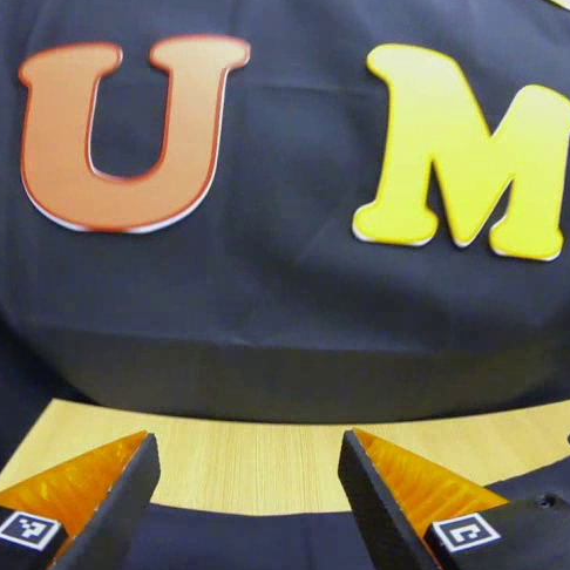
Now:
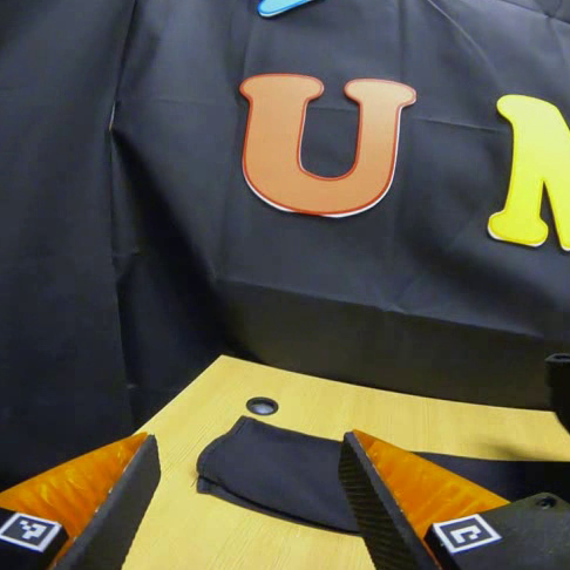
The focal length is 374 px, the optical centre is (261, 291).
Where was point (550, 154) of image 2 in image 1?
[442, 122]
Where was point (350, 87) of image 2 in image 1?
[158, 51]
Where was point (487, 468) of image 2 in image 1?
hidden
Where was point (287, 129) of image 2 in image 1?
[74, 119]
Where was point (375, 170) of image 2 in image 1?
[192, 161]
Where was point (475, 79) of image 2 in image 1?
[338, 26]
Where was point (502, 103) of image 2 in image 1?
[375, 56]
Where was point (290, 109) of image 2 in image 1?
[77, 91]
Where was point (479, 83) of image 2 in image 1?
[343, 32]
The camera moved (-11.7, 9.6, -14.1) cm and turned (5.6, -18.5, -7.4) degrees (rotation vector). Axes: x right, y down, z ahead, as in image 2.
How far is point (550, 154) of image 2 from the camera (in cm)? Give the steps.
In image 1: (442, 122)
Lens distortion: too large to triangulate
Estimated depth ≈ 45.8 cm
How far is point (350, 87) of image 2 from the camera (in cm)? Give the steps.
In image 1: (158, 51)
Lens distortion: too large to triangulate
Estimated depth ≈ 56.1 cm
